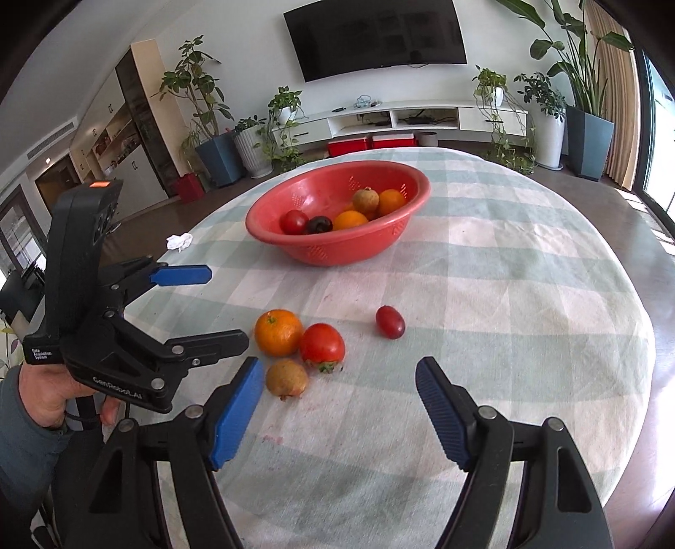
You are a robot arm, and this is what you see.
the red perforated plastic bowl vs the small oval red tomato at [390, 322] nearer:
small oval red tomato
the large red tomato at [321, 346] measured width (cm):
3.2
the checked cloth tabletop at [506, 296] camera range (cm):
18.0
